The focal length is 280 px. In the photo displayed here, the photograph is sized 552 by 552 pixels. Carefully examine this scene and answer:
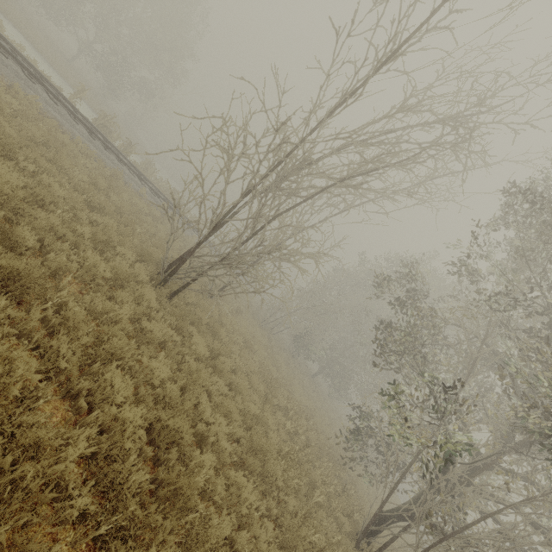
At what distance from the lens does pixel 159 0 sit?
29188 millimetres

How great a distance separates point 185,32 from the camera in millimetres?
30797

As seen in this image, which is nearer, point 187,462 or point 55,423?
point 55,423

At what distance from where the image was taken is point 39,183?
6.73m

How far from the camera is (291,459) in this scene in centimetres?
796

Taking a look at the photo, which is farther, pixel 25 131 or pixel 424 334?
pixel 424 334

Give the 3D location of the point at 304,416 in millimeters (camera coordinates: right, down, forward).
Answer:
(1390, 6744, 13281)

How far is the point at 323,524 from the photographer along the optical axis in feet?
25.5

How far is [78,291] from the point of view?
577 centimetres

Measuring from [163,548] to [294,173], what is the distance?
8640mm

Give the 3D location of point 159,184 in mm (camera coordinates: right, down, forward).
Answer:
(-10731, -8435, 25344)

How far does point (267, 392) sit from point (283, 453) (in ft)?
12.6

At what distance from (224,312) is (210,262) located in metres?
5.94

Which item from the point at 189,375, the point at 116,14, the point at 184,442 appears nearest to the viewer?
the point at 184,442

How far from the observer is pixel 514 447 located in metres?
8.02

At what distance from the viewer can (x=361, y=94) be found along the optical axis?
6.77 metres

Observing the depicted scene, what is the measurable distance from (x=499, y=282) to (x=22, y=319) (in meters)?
12.4

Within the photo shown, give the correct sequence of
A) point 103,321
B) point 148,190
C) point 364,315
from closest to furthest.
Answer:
point 103,321
point 148,190
point 364,315

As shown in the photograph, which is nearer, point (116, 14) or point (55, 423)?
point (55, 423)

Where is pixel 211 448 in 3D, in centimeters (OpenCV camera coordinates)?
(-128, 344, 551)

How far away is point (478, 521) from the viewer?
6.46m

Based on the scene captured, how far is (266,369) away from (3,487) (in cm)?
1215
